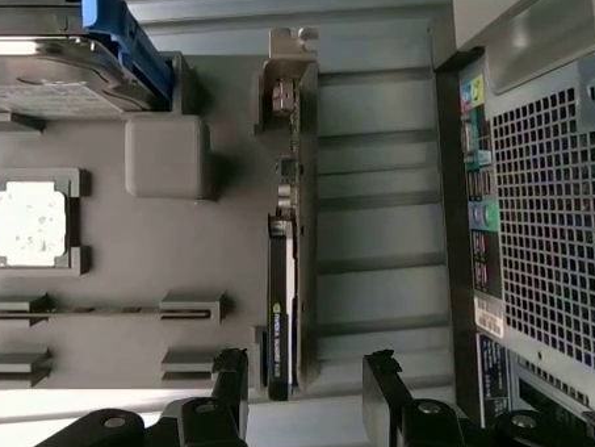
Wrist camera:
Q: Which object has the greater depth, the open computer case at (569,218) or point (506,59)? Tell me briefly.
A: That would be point (506,59).
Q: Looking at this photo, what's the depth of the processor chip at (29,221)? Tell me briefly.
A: Depth: 300 mm.
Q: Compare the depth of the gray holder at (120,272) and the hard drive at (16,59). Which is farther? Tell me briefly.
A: The gray holder is further.
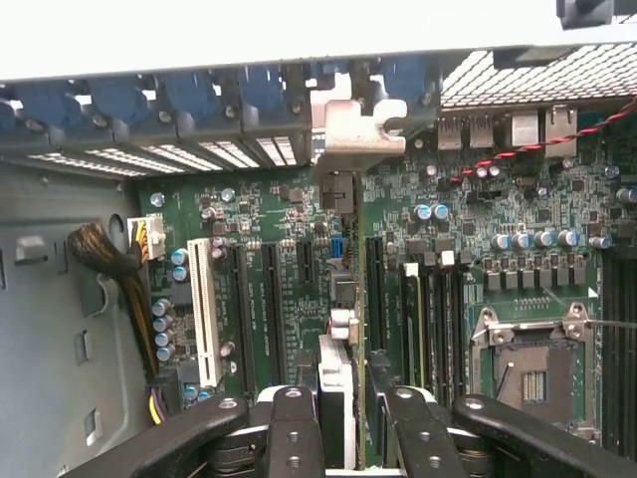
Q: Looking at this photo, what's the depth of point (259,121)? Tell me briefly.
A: Depth: 121 mm.
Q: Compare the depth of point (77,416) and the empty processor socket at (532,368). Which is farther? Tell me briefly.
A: The empty processor socket at (532,368) is further.
